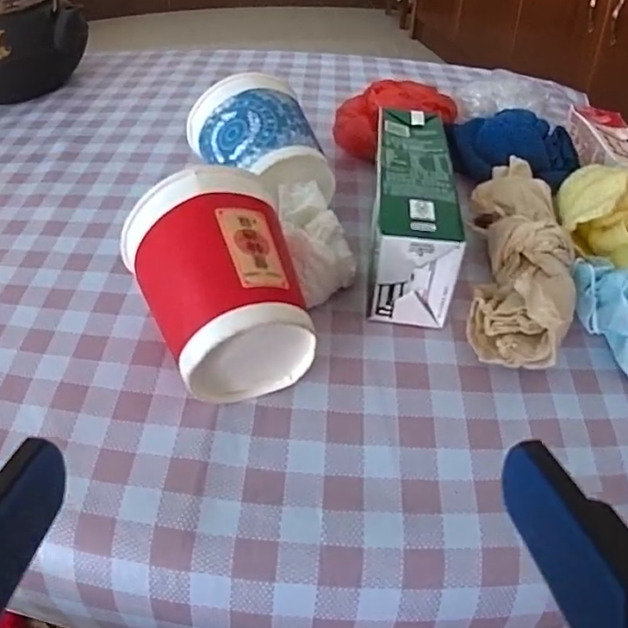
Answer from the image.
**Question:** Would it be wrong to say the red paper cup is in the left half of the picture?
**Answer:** no

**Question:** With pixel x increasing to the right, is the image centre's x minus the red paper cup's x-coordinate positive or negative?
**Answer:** positive

